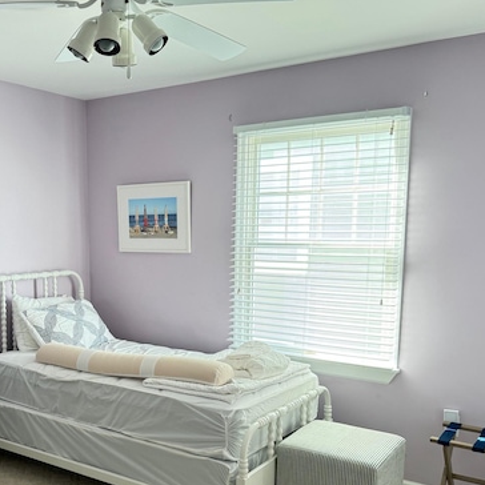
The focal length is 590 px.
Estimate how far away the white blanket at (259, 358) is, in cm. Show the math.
Edge pixels: (221, 358), (289, 364)
True span ≈ 36.6 cm
Span in pixels = √((289 - 221)² + (364 - 358)²) = 68 px
Depth = focal length · true span / span in pixels = 590 · 36.6 / 68 = 317.6 cm
